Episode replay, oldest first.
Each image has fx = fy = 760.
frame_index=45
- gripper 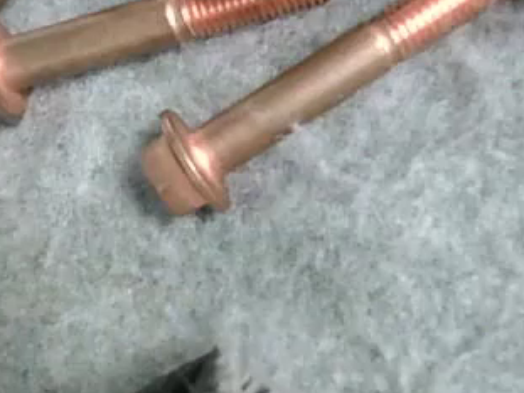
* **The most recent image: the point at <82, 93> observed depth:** 14.4 centimeters
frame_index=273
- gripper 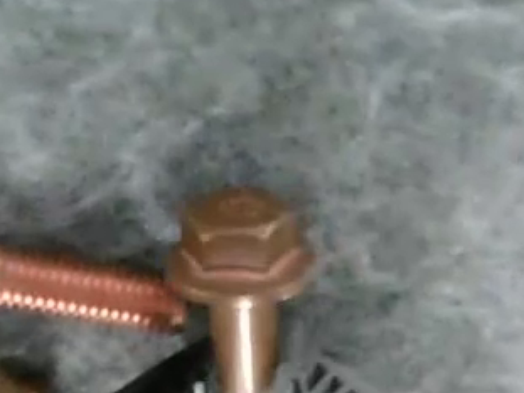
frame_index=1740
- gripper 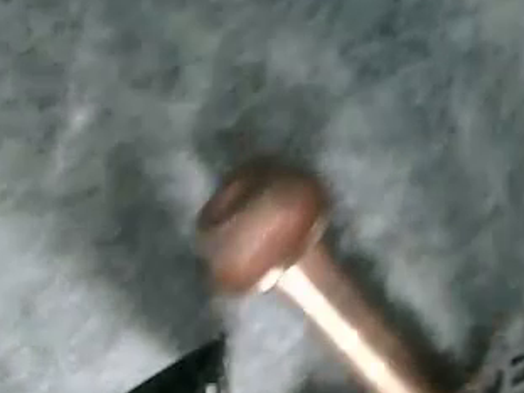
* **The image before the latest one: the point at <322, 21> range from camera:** 10.0 centimeters
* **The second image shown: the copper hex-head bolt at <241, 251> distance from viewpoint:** 9.8 centimeters
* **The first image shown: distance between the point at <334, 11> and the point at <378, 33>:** 1.2 centimeters
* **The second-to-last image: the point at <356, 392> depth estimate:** 10.6 centimeters
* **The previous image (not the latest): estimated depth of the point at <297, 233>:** 10.1 centimeters
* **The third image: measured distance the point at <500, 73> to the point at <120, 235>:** 5.9 centimeters
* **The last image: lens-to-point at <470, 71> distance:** 10.6 centimeters
